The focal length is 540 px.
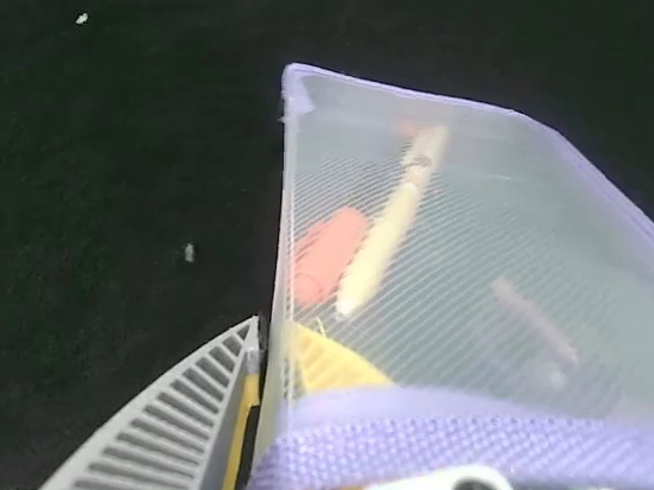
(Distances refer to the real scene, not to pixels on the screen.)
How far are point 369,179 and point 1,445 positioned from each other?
0.194 meters

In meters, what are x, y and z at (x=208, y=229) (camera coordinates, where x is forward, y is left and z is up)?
(0.244, 0.054, 0.007)

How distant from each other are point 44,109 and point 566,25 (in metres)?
0.255

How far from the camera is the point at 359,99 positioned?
26.2 centimetres

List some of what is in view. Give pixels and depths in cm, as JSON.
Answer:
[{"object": "cream pencil", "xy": [387, 229], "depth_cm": 22.8}, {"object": "orange eraser", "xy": [321, 252], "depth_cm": 21.1}]

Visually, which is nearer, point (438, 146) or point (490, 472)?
point (490, 472)

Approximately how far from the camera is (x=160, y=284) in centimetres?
24.0

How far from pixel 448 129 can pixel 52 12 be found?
0.622 feet

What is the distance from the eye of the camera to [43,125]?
0.234m

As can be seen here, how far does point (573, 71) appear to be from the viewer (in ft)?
0.914

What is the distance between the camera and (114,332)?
0.774ft

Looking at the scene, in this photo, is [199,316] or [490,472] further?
[199,316]

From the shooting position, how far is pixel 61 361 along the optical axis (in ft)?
0.762

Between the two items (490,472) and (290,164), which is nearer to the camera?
(490,472)

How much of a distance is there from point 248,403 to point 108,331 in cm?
14.3

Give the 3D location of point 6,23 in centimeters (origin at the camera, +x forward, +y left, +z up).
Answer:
(23.2, 13.8, 9.6)

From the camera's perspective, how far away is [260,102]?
0.249 meters

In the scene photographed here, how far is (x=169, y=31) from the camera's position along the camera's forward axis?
24.2 cm
